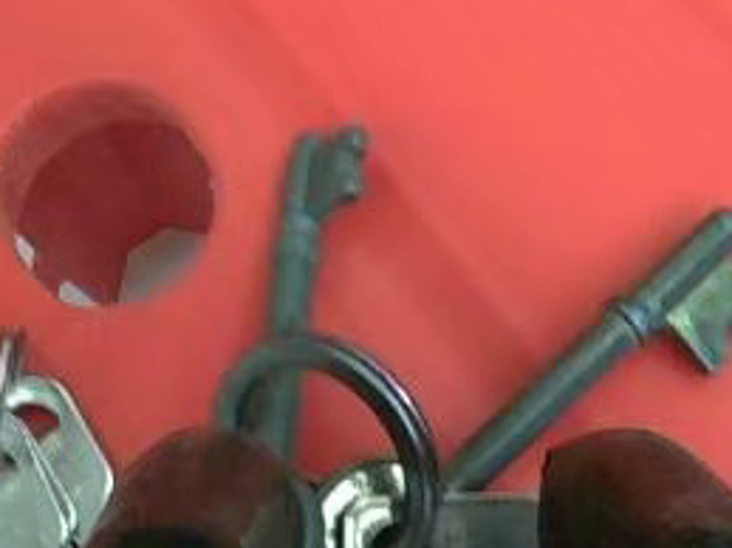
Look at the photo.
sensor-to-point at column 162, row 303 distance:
13.4 cm
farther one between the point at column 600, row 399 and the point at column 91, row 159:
the point at column 91, row 159
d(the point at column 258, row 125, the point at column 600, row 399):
5.3 cm
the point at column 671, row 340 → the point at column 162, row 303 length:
5.8 cm
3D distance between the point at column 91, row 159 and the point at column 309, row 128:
3.3 cm
